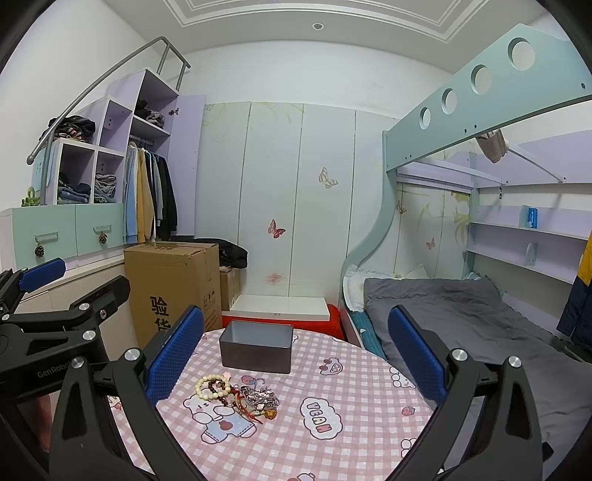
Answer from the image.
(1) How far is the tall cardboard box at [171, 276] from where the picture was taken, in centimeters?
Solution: around 92.2 cm
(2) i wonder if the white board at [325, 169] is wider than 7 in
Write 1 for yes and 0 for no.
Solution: 1
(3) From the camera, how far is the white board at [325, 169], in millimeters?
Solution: around 1556 mm
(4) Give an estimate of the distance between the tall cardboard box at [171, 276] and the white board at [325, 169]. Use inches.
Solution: around 47.3 in
